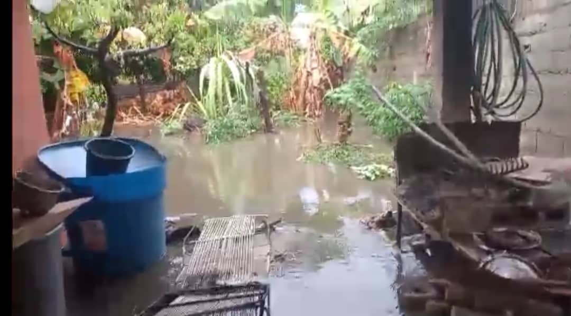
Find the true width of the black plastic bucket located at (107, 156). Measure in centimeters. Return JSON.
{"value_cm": 23.7}

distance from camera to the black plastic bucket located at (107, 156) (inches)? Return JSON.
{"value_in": 193.9}

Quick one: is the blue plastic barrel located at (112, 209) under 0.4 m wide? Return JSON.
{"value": false}

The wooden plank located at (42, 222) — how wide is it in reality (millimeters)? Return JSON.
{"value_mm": 162}

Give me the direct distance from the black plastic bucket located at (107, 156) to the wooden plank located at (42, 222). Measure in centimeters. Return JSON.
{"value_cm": 53.0}

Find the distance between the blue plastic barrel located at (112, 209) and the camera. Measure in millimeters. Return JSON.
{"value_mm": 4848}

